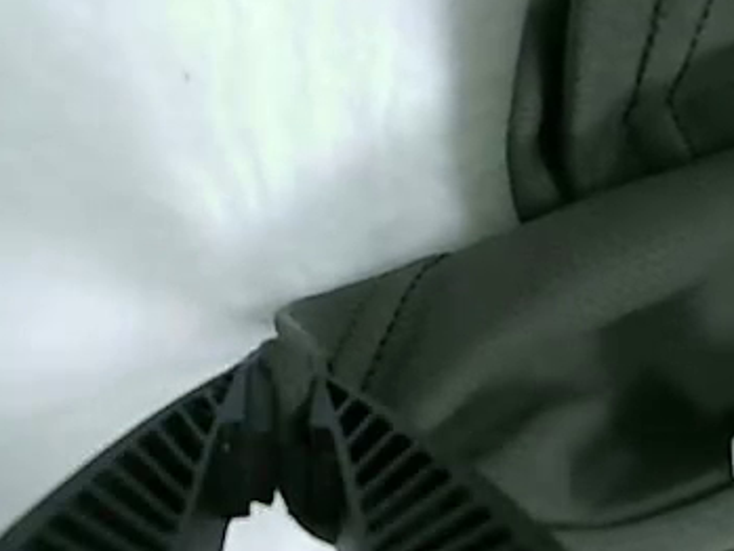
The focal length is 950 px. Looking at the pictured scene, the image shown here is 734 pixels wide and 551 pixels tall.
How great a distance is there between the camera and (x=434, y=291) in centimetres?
14.5

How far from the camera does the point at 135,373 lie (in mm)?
159

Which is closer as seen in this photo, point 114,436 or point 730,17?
point 730,17

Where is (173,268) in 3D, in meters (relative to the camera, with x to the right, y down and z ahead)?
(-0.031, -0.001, 0.151)

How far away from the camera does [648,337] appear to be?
0.146 m

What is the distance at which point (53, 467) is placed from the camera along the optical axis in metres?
0.166

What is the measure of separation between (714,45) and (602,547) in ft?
0.255

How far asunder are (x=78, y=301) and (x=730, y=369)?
0.103 metres

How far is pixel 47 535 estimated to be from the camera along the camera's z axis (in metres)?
0.094

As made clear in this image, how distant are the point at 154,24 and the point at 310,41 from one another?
0.023 meters

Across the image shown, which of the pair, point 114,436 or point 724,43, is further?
point 114,436

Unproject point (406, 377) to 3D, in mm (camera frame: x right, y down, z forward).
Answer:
(6, 16, 145)

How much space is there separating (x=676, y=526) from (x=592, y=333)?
3.4cm

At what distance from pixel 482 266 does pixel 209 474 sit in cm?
5.5

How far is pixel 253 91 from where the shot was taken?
0.460 ft

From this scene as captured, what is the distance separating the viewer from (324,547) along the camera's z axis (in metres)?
0.174

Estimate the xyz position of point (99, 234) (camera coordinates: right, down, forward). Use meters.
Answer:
(-0.042, -0.006, 0.149)

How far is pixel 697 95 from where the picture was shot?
13.6 centimetres

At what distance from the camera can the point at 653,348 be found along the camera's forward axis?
5.79 inches
